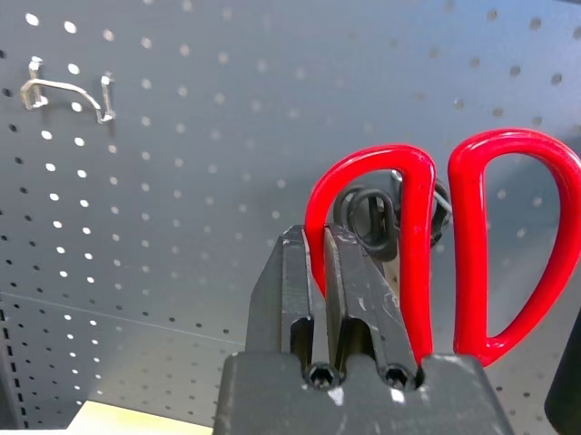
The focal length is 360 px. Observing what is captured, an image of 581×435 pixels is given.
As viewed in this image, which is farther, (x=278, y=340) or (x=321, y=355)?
(x=321, y=355)

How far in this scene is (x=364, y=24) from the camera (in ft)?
0.68

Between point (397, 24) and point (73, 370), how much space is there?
405mm

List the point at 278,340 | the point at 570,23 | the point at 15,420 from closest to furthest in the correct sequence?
the point at 278,340 → the point at 570,23 → the point at 15,420

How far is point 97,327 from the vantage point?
32.2cm

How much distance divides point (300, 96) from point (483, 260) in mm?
155

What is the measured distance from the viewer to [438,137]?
22.7cm

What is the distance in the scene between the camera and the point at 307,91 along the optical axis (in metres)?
0.23

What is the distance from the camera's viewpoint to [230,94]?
0.23 metres

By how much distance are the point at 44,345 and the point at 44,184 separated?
0.17m

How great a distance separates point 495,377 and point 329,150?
24.6cm

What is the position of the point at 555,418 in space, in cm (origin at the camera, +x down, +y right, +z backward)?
(11.8, 15.6, -20.8)

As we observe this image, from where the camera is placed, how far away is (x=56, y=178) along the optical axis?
0.873 feet

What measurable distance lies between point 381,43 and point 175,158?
0.15 metres

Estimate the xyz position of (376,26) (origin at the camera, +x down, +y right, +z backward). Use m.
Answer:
(-0.110, 0.050, -0.206)

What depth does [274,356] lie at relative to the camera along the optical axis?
6.5 centimetres

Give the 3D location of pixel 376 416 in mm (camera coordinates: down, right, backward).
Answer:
(30, 13, -53)

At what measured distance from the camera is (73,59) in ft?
0.76

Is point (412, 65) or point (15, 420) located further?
point (15, 420)

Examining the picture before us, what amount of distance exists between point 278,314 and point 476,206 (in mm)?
69

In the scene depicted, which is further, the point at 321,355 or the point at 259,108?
the point at 321,355

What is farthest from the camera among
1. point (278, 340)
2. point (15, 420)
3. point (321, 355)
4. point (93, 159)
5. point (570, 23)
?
point (15, 420)

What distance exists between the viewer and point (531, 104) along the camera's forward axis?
21.4 cm
